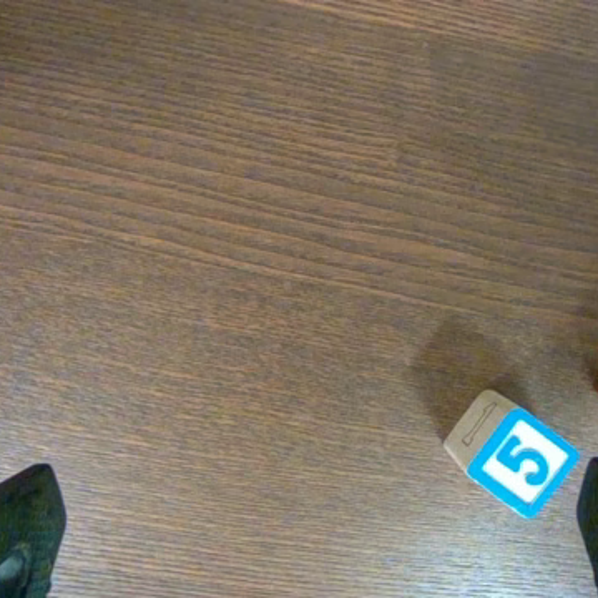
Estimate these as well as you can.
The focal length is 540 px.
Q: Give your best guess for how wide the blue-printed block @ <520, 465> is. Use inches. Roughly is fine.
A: 1 inch
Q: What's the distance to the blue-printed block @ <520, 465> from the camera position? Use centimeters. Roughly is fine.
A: 19 centimeters
